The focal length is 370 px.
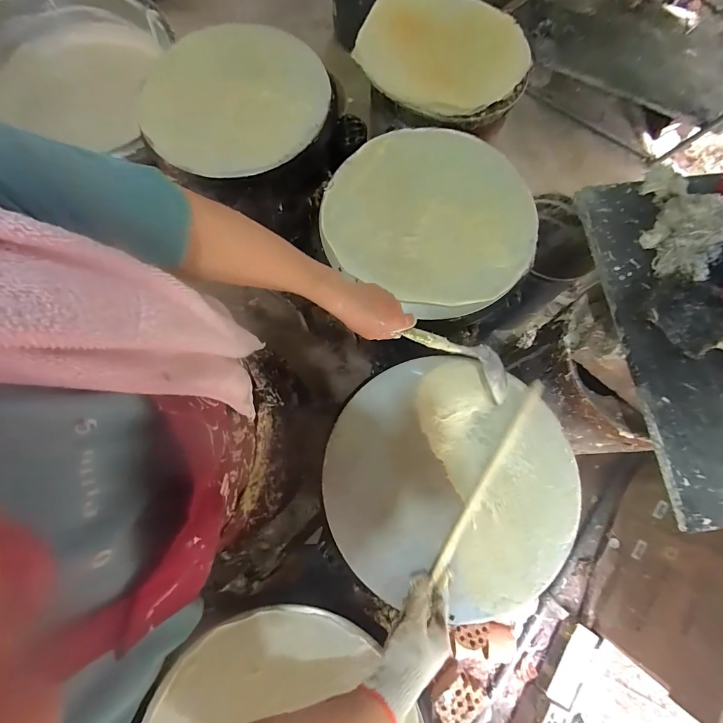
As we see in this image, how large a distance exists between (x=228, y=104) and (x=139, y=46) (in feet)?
1.97

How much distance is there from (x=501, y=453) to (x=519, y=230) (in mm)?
404

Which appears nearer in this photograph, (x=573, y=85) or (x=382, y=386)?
(x=382, y=386)

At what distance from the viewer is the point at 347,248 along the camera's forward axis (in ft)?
2.22

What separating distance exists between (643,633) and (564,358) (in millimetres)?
1037

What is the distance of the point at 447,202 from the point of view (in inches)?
27.32

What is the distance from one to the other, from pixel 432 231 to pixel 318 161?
0.31 m

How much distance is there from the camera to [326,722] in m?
0.38

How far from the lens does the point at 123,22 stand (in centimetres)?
103.8

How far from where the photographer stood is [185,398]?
0.987 ft

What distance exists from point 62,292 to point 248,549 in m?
1.32

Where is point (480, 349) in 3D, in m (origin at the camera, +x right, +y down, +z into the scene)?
(0.180, -0.017, 0.563)

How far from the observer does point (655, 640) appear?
1.11 m

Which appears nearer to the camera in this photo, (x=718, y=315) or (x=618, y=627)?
(x=718, y=315)

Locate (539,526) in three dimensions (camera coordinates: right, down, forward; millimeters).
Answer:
(267, 248, 561)

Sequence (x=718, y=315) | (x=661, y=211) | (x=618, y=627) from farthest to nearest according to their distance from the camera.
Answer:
(x=618, y=627), (x=661, y=211), (x=718, y=315)

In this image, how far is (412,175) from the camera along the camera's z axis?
71.0cm

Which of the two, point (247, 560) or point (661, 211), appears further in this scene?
point (247, 560)

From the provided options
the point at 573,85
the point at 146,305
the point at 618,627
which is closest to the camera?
the point at 146,305

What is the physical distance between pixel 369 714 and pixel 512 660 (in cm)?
113.6

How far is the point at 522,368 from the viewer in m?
0.94

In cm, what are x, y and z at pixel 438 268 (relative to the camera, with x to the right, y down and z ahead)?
(13.7, -16.7, 67.0)

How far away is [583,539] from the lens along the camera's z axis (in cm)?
129.9
